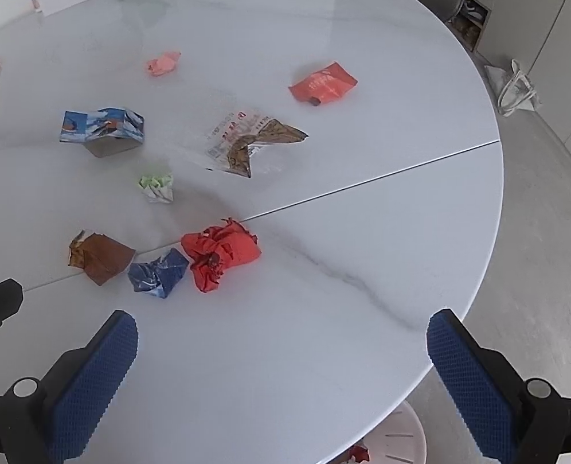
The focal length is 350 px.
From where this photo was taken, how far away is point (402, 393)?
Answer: Roughly 27 cm
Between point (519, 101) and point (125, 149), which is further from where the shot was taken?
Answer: Point (519, 101)
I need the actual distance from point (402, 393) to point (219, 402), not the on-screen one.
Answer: Roughly 15 cm
